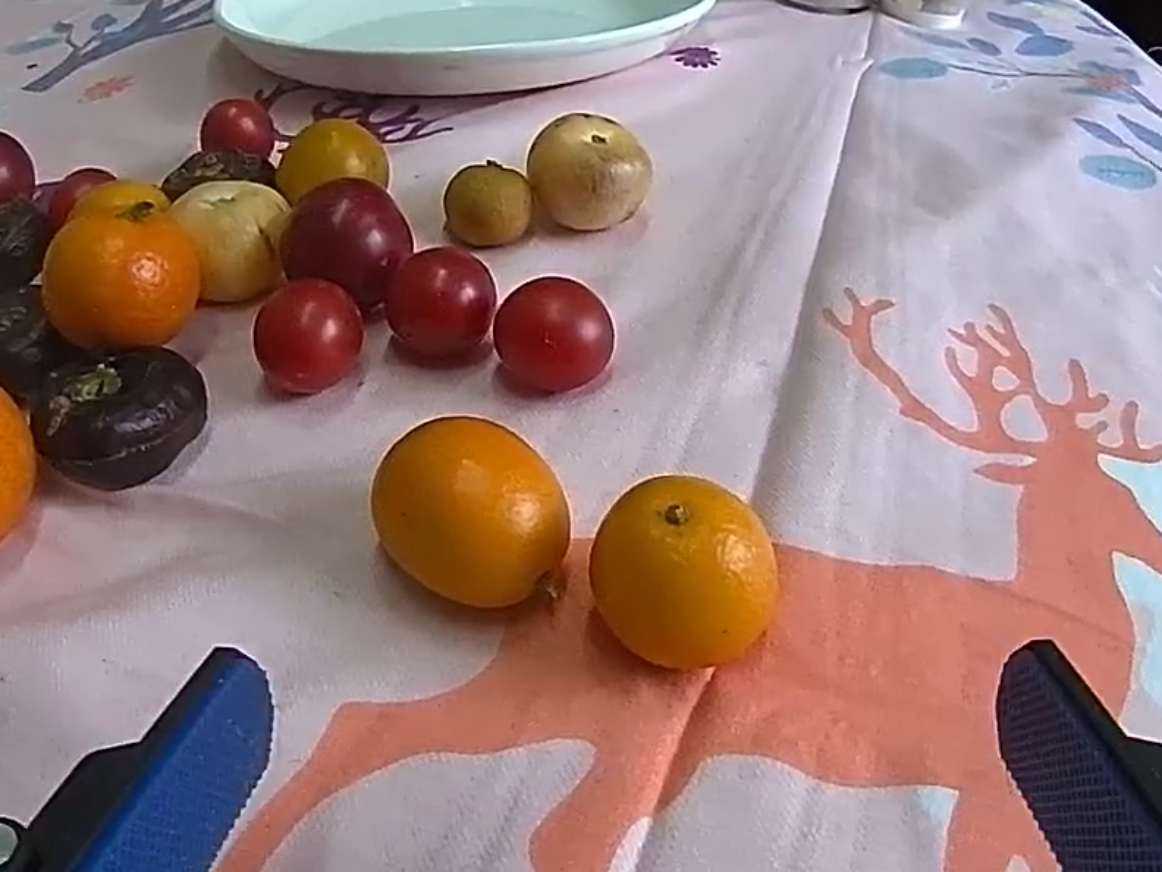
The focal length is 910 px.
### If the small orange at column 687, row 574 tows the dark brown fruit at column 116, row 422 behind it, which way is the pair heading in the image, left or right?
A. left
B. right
B. right

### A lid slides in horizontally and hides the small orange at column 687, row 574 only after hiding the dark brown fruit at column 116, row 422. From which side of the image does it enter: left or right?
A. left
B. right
A. left

